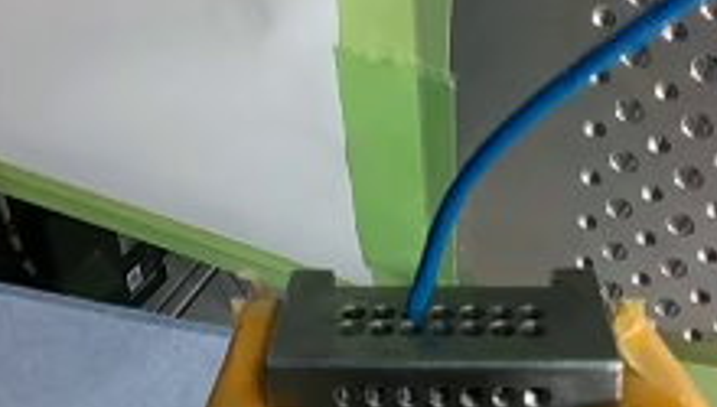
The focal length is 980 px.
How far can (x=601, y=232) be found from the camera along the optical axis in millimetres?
326

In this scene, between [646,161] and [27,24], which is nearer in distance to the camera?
[646,161]

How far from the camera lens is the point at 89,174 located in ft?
1.56

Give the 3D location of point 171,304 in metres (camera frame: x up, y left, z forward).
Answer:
(-0.105, 0.194, 1.037)

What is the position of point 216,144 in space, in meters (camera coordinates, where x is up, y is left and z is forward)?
(0.024, 0.057, 0.404)

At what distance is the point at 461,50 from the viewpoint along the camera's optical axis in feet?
1.00

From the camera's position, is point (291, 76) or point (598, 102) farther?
point (291, 76)

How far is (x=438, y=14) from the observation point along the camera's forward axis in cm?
29.9

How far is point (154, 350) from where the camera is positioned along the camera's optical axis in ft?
1.50

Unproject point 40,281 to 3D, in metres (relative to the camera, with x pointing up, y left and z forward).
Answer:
(-0.072, 0.291, 0.928)

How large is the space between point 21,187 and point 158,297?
1.698 ft

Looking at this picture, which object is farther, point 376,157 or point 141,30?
point 141,30

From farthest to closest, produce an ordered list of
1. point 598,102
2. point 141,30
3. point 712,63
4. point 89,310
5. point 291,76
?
point 89,310 > point 141,30 > point 291,76 > point 598,102 > point 712,63

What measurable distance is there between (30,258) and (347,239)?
59.2 cm

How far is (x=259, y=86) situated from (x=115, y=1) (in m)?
0.07

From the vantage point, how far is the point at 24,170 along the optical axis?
0.51 m

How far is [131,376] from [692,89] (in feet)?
1.00

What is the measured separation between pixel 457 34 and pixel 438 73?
0.060 ft

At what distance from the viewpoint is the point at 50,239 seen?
89.0 cm

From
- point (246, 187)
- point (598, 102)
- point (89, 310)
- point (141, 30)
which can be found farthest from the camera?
point (89, 310)

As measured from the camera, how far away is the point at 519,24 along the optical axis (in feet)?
0.94

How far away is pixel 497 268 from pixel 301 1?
0.12 meters

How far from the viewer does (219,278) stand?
3.507 ft
